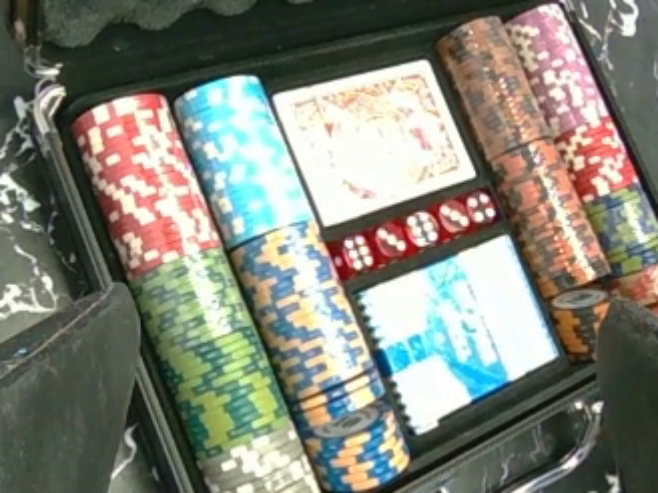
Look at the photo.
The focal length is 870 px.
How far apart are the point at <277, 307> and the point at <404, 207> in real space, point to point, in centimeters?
About 9.0 cm apart.
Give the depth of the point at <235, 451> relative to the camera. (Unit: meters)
That's 0.327 m.
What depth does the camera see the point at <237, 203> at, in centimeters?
Its depth is about 35.6 cm.
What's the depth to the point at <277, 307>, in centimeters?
That's 35.2 cm.
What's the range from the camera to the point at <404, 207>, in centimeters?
Roughly 40.8 cm.
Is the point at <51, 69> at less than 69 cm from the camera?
Yep
